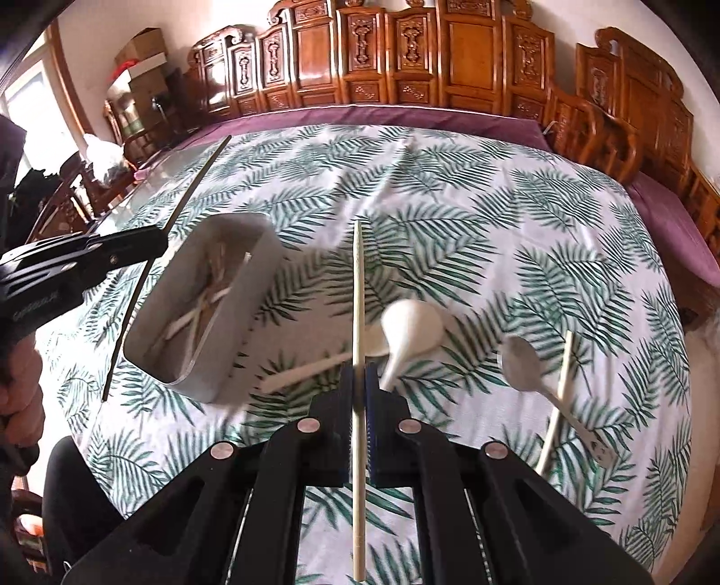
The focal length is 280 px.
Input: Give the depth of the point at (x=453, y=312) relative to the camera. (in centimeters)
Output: 24.9
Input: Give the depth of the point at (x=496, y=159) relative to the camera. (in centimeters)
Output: 40.5
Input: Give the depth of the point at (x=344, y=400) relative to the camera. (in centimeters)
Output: 9.4
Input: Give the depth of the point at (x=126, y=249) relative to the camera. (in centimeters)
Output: 11.0
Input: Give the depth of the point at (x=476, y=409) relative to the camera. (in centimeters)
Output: 19.7
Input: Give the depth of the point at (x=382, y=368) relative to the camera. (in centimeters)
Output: 22.7
